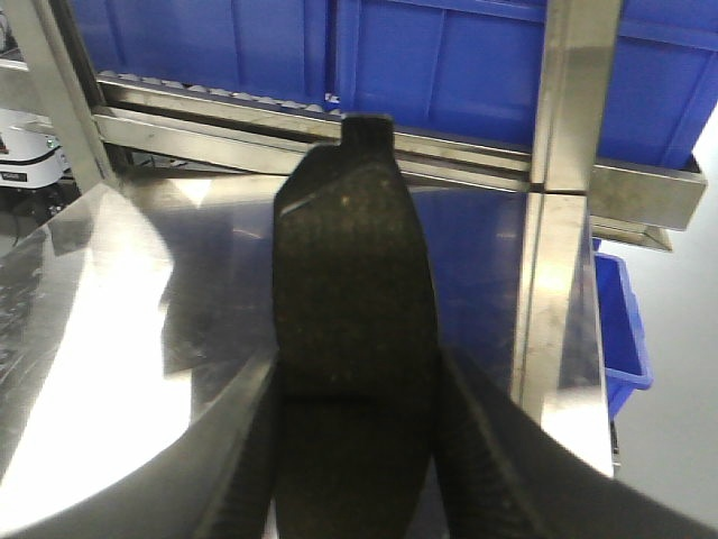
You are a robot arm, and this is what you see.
Query: If I drew a straight line from pixel [628, 88] to pixel [714, 64], how long would it be (cm)?
Result: about 8.6 cm
Query: Pixel [654, 127] vs pixel [322, 430], which is nearer the lens?
Result: pixel [322, 430]
Query: Compute the depth of pixel [690, 101] in camera coordinates. (in cm)
Result: about 63.8 cm
Query: What depth does the camera see pixel [166, 241] at (cm)?
Result: about 61.4 cm
Query: What distance separates pixel [628, 88] from the camera (cm)?
Result: about 64.6 cm
